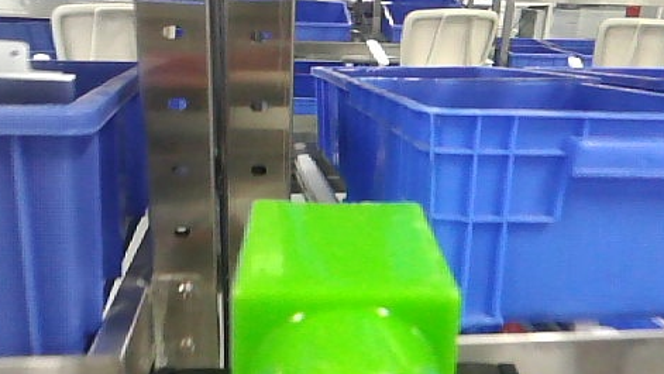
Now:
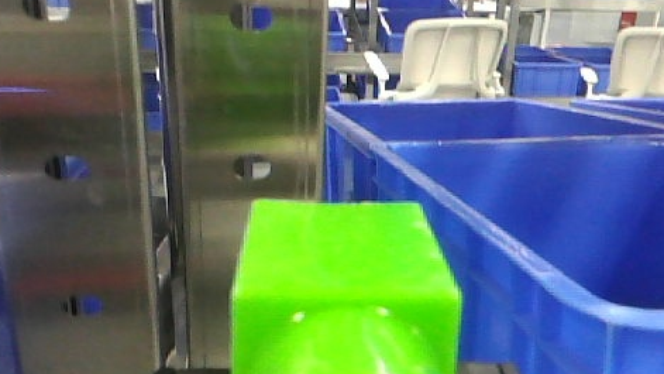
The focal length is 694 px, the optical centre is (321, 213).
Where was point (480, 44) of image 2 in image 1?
[472, 32]
